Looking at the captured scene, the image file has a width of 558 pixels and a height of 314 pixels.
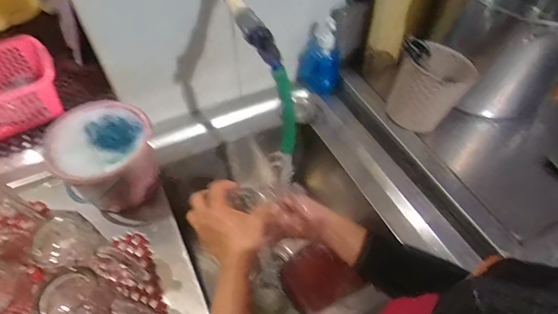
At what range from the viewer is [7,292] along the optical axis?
483 mm

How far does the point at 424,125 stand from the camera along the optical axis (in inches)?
29.90

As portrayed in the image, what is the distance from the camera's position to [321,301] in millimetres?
811

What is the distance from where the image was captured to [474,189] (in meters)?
0.69

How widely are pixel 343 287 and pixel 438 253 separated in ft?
0.85

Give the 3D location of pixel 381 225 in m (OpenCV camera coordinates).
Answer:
(0.197, 0.132, 0.696)

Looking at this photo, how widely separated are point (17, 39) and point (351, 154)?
2.605 feet

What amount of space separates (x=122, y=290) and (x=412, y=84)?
64.4 cm

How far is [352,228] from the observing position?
0.58 m

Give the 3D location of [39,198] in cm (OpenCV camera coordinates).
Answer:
(-45.5, 7.8, 69.0)

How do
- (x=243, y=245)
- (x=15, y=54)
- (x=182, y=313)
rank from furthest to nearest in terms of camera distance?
1. (x=15, y=54)
2. (x=182, y=313)
3. (x=243, y=245)

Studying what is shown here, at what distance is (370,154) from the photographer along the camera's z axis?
771mm

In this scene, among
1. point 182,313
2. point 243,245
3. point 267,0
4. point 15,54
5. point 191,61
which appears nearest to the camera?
point 243,245

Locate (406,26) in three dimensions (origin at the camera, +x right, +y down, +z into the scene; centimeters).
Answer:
(32.3, -33.1, 91.5)

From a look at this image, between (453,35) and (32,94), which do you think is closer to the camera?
(32,94)

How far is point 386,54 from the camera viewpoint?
0.89 metres

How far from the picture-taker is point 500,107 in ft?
2.81

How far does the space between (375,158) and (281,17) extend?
0.59m

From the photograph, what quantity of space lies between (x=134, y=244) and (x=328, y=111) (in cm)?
50.2

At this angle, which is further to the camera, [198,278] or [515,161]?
[515,161]

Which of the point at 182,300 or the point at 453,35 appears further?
the point at 453,35

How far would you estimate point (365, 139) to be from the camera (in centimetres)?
79.5

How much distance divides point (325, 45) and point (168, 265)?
22.07 inches
